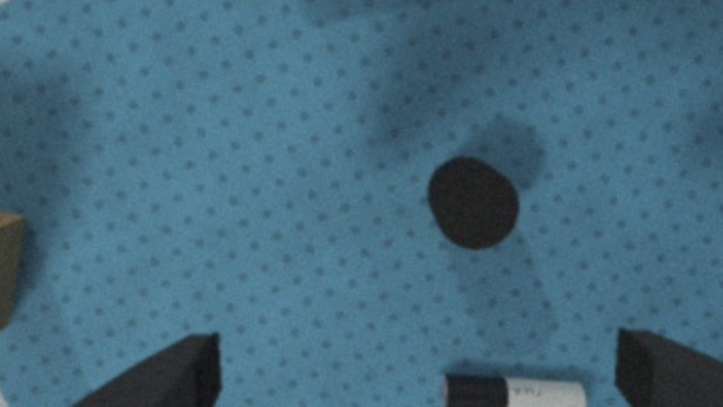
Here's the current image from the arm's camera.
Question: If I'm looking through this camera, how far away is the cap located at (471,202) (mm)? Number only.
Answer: 202

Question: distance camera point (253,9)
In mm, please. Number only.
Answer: 219

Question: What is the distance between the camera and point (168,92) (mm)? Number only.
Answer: 225

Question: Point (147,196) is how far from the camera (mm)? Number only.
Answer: 232

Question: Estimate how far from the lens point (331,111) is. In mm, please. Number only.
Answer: 225

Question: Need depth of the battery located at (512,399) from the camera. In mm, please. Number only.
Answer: 230

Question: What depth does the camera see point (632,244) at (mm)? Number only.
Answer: 233

